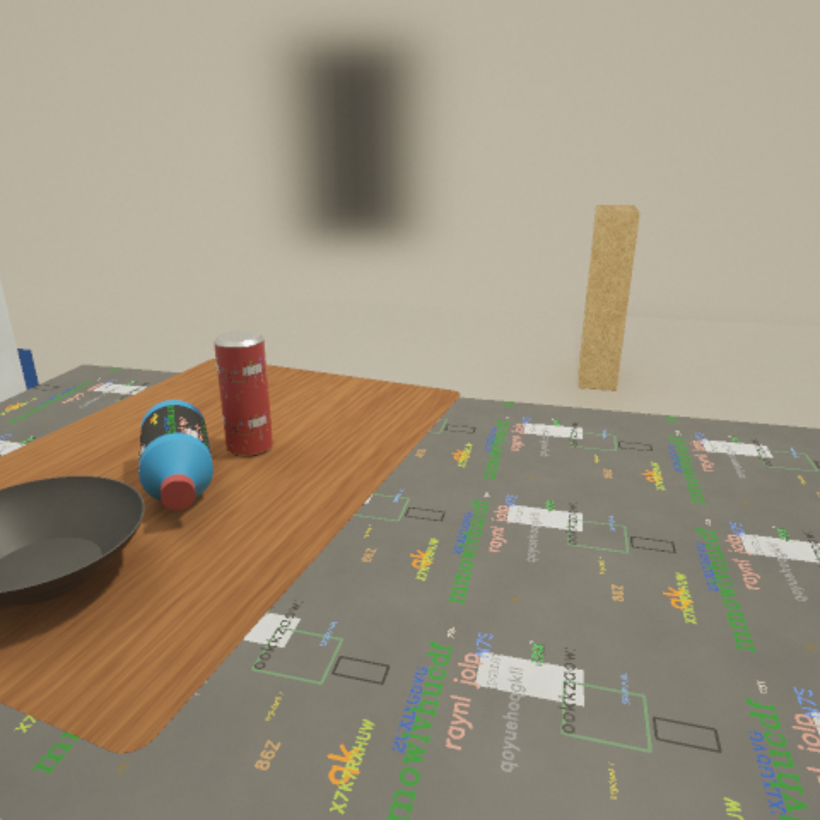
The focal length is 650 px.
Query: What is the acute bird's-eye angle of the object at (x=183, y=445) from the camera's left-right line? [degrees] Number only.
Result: 70
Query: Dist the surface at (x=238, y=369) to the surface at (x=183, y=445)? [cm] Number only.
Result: 11.1
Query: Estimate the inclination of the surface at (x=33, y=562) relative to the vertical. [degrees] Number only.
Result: 90
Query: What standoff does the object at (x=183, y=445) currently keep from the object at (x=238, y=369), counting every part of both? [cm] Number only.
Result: 1.9
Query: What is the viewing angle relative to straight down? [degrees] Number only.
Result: 67
